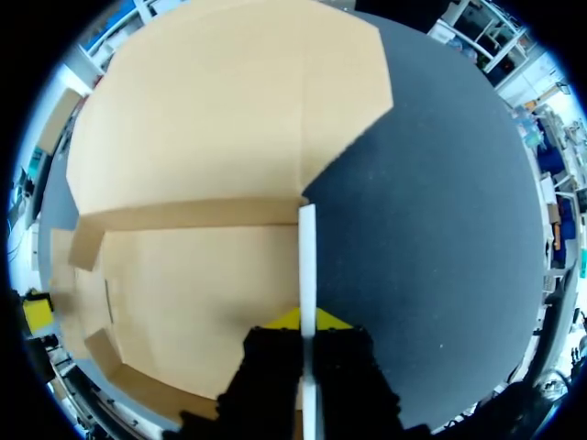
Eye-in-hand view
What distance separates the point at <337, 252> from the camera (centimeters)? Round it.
11 centimetres

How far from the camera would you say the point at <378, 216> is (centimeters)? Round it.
12 centimetres

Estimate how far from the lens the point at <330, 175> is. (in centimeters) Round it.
12 centimetres

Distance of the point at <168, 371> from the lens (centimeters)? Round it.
9 centimetres

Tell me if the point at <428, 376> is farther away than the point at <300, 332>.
yes

